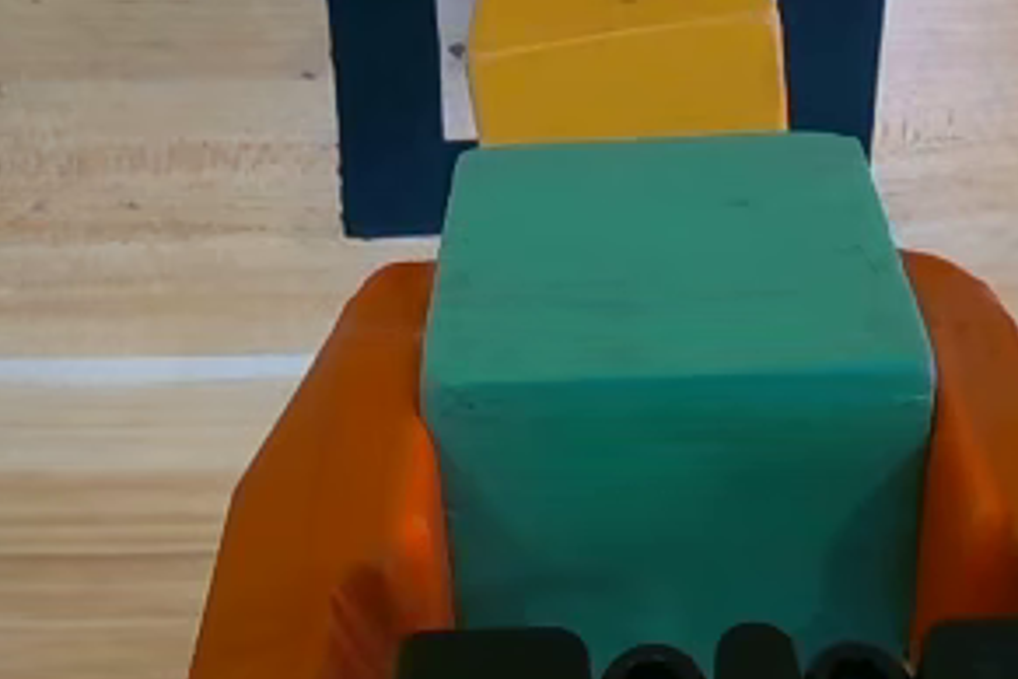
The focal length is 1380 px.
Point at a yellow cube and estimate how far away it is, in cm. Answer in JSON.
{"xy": [631, 43], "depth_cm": 17.0}
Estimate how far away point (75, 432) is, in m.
0.292
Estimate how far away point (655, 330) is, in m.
0.114
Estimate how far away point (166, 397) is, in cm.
28.8
